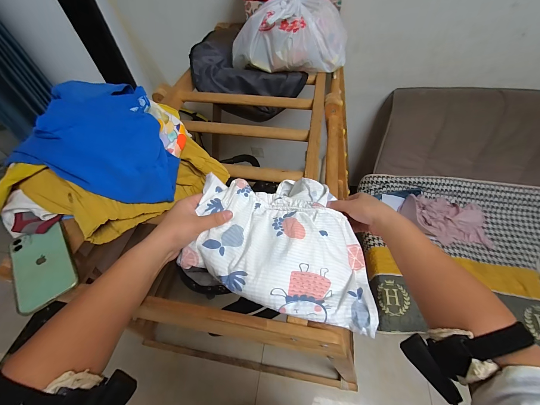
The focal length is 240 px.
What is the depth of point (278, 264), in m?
0.342
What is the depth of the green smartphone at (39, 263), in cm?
36.3
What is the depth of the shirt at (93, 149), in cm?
44.1
